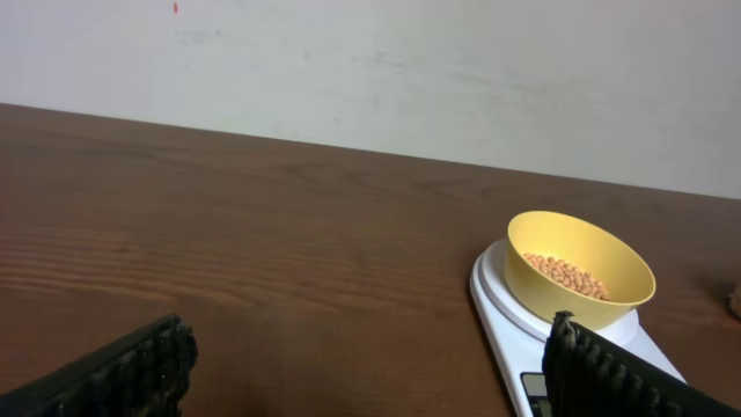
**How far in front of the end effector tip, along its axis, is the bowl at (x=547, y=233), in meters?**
0.246

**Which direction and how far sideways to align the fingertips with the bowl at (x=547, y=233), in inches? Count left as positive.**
-6.6

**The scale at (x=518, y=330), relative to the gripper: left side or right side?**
right

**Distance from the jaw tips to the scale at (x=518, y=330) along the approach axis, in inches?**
6.3

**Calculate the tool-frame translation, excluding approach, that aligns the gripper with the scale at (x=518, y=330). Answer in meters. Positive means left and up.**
[-0.118, -0.151]

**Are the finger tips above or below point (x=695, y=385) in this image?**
above

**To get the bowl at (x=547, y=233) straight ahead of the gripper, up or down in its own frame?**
down

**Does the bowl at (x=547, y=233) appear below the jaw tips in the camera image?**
no

